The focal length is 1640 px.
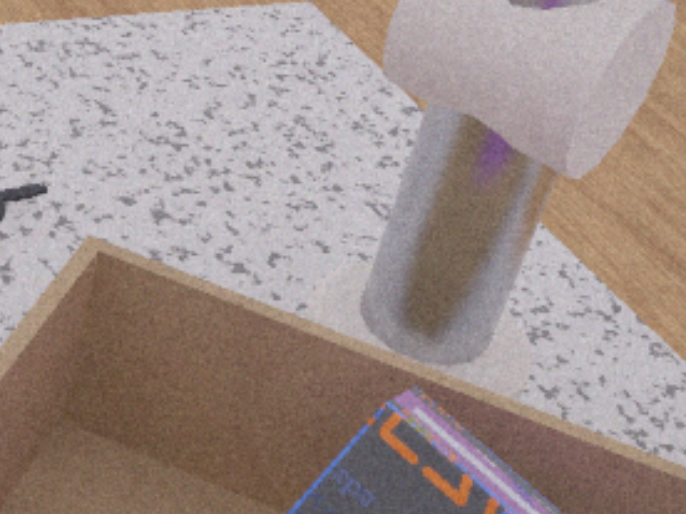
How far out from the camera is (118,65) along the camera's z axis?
75.1 centimetres

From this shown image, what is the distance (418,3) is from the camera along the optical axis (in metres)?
0.510

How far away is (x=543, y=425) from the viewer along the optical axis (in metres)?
0.496

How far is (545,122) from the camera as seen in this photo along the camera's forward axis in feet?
1.644
